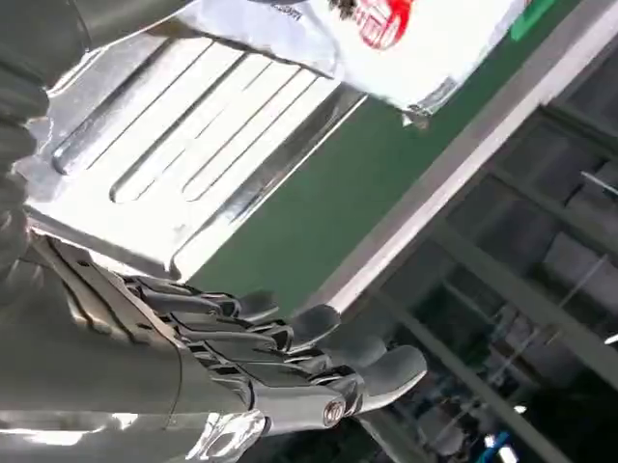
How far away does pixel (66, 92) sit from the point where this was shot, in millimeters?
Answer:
231 mm
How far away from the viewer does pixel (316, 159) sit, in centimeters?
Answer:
55.2 cm
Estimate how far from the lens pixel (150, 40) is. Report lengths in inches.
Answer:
9.6 in
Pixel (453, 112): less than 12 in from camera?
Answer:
no
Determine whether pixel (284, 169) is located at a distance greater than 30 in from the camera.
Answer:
no
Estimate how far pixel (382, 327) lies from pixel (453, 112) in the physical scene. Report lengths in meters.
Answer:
2.453 m
